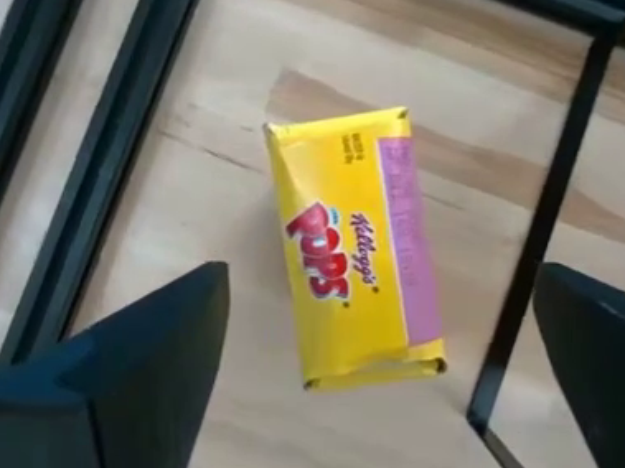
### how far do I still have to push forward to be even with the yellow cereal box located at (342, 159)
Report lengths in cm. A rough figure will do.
4

